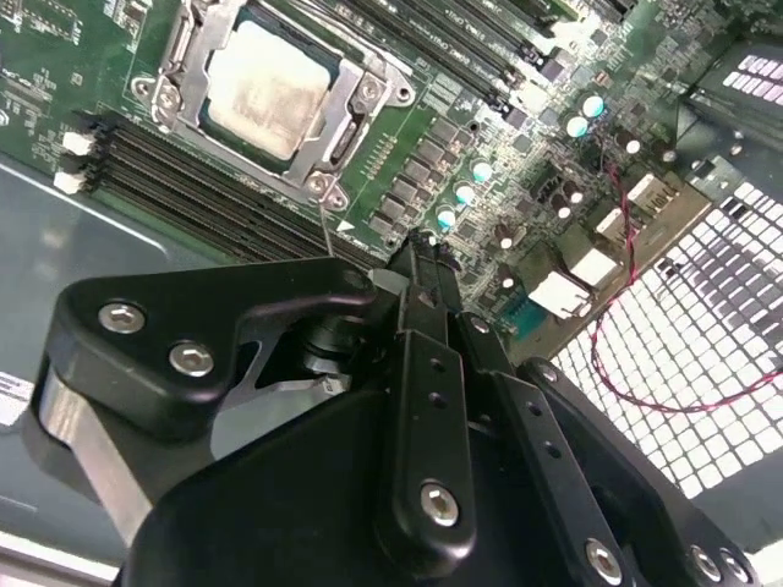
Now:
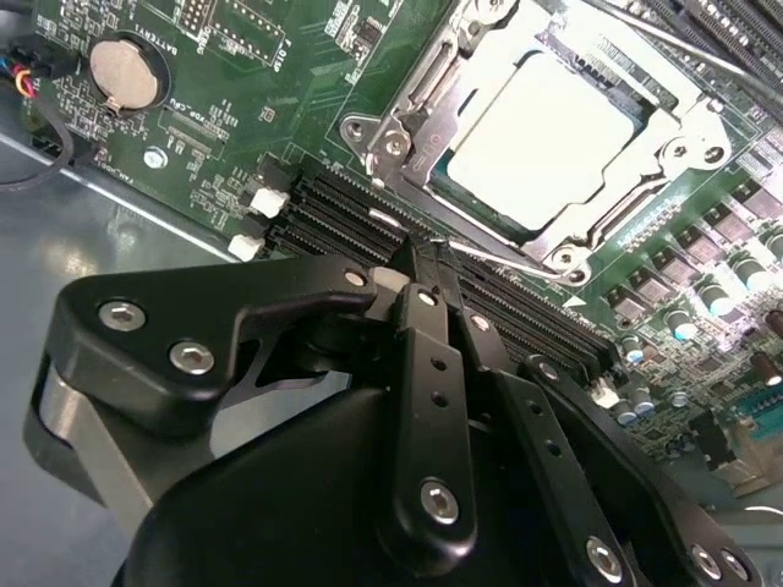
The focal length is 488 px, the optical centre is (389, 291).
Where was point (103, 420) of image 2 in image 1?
on the gripper
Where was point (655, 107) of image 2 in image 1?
[341, 58]
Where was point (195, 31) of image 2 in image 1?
[11, 15]
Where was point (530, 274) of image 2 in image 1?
[300, 201]
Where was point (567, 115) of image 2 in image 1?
[279, 66]
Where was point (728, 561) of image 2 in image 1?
on the gripper
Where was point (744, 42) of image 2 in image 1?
[393, 9]
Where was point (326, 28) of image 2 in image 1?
[104, 11]
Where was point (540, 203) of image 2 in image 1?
[282, 137]
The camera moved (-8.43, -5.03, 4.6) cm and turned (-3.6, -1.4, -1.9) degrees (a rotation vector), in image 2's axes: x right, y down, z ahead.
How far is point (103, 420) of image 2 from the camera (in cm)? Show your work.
Same point in image 1: it moves with the camera, so can't triangulate
Depth ≈ 6.6 cm
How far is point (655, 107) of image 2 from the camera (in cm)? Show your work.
Same point in image 1: (341, 58)
Lens distortion: small
With the camera's turn undone = (341, 58) rotated by (3.6, 1.4, 1.9) degrees = (360, 18)
Shift in x = 360 - 655 = -295 px
Pixels from centre = 360 - 389 = -29 px
Depth = (focal length * move right - pixels from centre * move ahead) / shift = (488 * (-8.43) - (-29) * 4.6) / (-295) = (-4113.84 - (-133.4)) / (-295) = -3980.44 / (-295) = 13.5 cm
